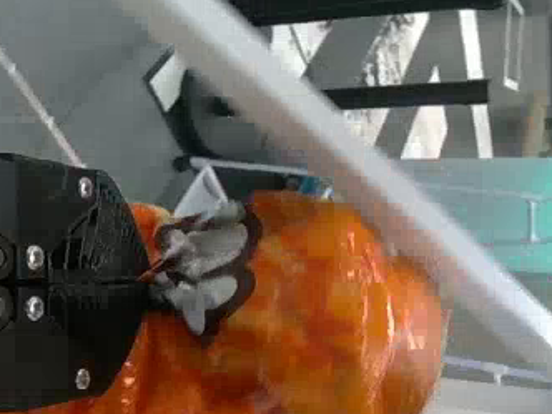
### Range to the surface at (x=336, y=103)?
~1.936 metres

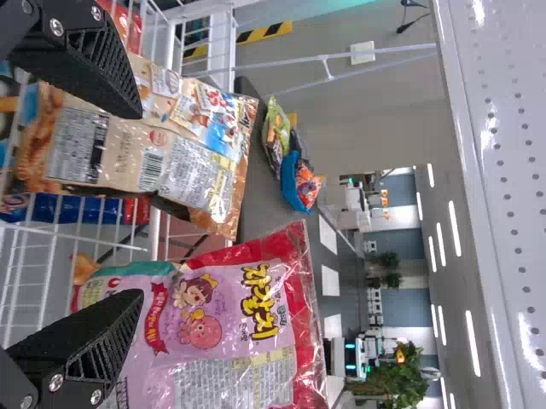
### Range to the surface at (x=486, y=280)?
~0.282 metres

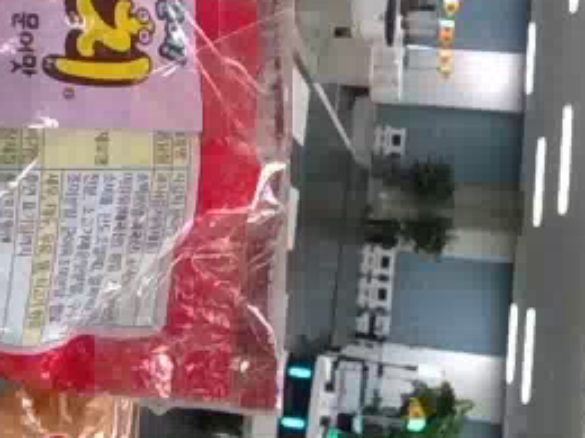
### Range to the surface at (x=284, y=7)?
~0.234 metres

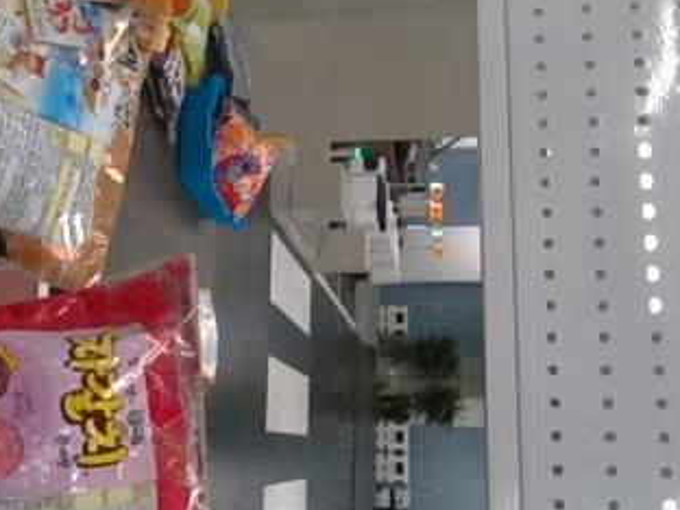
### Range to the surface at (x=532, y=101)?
~0.456 metres

